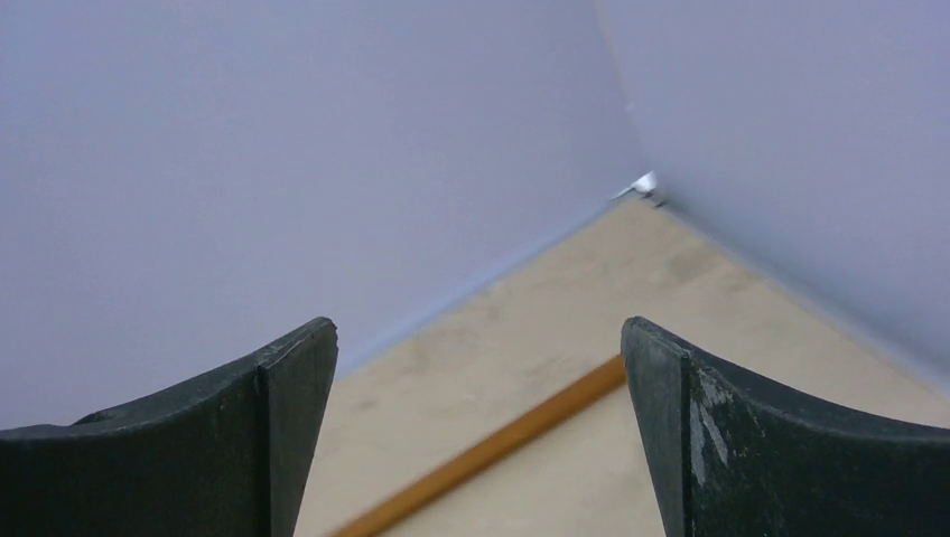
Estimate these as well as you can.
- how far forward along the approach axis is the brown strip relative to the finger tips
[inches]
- Roughly 4.2 in.
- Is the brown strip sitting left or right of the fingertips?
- Right.
